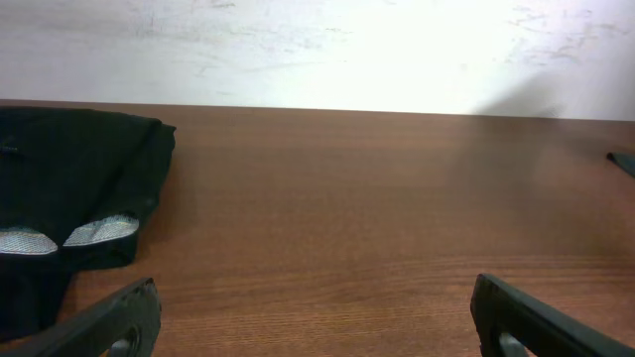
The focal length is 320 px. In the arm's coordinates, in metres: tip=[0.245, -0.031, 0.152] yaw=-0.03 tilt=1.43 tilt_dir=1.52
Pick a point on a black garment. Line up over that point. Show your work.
Black garment: at (84, 158)
Spot straight below the gripper: below the picture
Gap right in the picture ≈ -0.221 m
Gap up in the picture ≈ 0.212 m
Picture right, in the arm's axes = (cos(yaw), sin(yaw)) = (cos(-0.03), sin(-0.03)) = (1.000, -0.030)
Picture up, in the arm's axes = (-sin(yaw), cos(yaw)) = (0.030, 1.000)
Move = gap right × picture right + gap up × picture up = -0.221 × (1.000, -0.030) + 0.212 × (0.030, 1.000) = (-0.215, 0.219) m
Goal = tip + move = (0.245, -0.031) + (-0.215, 0.219) = (0.030, 0.188) m
Length of the move = √((-0.215)² + 0.219²) = 0.307 m
Lined up to begin with (within 0.02 m)? 0.307 ≥ 0.02, so no
